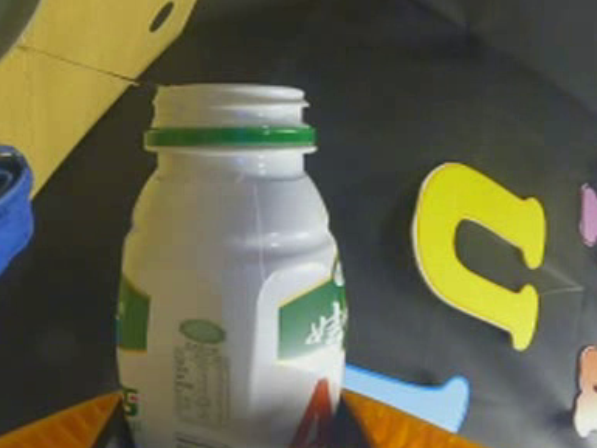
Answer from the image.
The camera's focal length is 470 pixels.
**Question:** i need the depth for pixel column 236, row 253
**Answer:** Depth: 3.9 in.

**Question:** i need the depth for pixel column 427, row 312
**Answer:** Depth: 25.2 in.

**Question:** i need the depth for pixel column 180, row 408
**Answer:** Depth: 4.1 in.

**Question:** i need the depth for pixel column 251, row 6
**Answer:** Depth: 25.4 in.

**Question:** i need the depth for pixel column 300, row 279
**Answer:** Depth: 4.1 in.

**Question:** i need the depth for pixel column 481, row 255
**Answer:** Depth: 27.2 in.

